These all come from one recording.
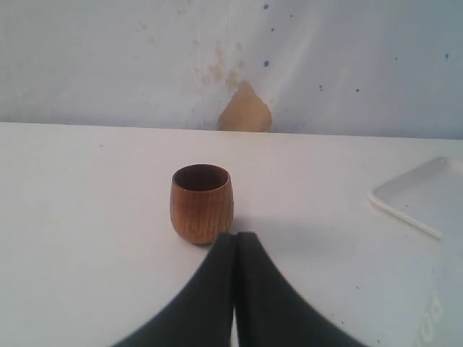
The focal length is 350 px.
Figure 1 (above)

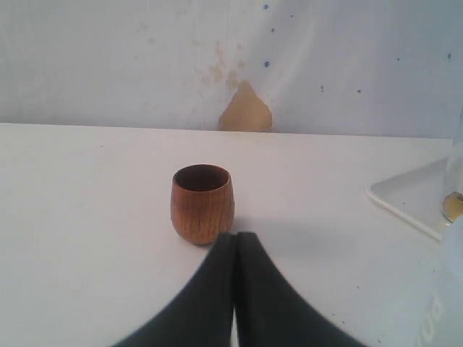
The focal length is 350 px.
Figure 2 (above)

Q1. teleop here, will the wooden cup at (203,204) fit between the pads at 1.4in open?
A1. nope

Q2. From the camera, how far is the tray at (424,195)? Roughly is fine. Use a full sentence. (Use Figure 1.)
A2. As far as I can tell, the tray at (424,195) is 20in from the camera.

